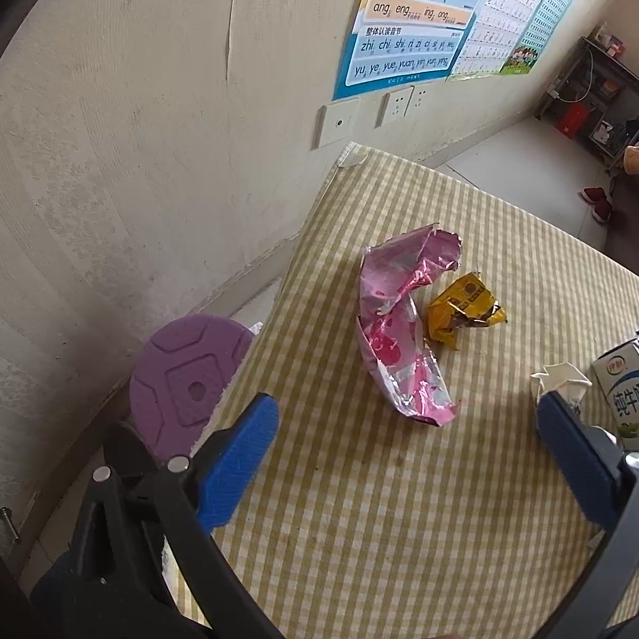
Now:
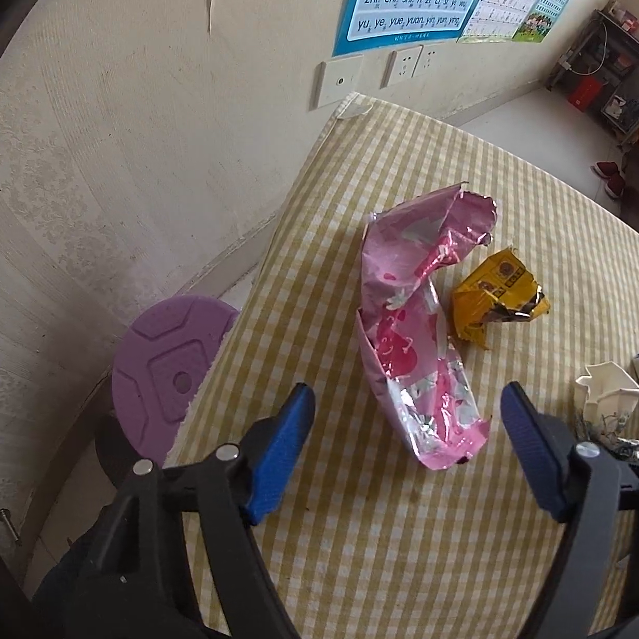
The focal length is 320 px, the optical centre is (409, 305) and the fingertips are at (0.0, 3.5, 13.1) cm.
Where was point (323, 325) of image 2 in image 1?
[330, 330]
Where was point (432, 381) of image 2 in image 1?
[411, 370]
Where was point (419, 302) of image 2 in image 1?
[402, 313]
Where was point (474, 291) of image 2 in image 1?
[443, 304]
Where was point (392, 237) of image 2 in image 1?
[382, 265]
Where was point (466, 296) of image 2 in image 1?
[437, 308]
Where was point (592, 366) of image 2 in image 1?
[549, 366]
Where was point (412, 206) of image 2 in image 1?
[397, 242]
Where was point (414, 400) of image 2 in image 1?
[398, 383]
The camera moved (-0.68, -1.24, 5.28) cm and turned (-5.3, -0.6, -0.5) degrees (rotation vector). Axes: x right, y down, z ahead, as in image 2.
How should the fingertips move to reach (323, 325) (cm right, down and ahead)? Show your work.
Match in image 1: (330, 330)
Lens distortion: small
Without the rotation = (330, 330) rotated by (5.3, 0.6, 0.5) degrees = (334, 300)
Parallax in y = 300 - 325 = -25 px
Pixels from centre = 300 - 305 = -5 px
Depth = (focal length * move down - pixels from centre * move ahead) / parallax = (320 * (-1.24) - (-5) * 5.28) / (-25) = (-396.8 - (-26.4)) / (-25) = -370.4 / (-25) = 14.8 cm
Right of the camera = (x - centre x) * depth / focal length = (323 - 409) * 14.8 / 320 = -4.0 cm
Down from the camera = (y - centre y) * depth / focal length = (325 - 305) * 14.8 / 320 = 0.9 cm
From the fingertips = (right, down, depth) - fingertips = (-4.0, 0.9, 14.8) - (0.0, 3.5, 13.1) = (-4.0, -2.6, 1.7) cm
Between the fingers? no
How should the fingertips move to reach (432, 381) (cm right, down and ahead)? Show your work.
Match in image 1: (411, 370)
Lens distortion: small
Without the rotation = (411, 370) rotated by (5.3, 0.6, 0.5) degrees = (414, 340)
Parallax in y = 340 - 381 = -41 px
Pixels from centre = 340 - 305 = 35 px
Depth = (focal length * move down - pixels from centre * move ahead) / parallax = (320 * (-1.24) - 35 * 5.28) / (-41) = (-396.8 - 184.8) / (-41) = -581.6 / (-41) = 14.2 cm
Right of the camera ~ 1.1 cm
Down from the camera ~ 3.5 cm
From the fingertips = (right, down, depth) - fingertips = (1.1, 3.5, 14.2) - (0.0, 3.5, 13.1) = (1.1, 0.0, 1.1) cm
Between the fingers? maybe
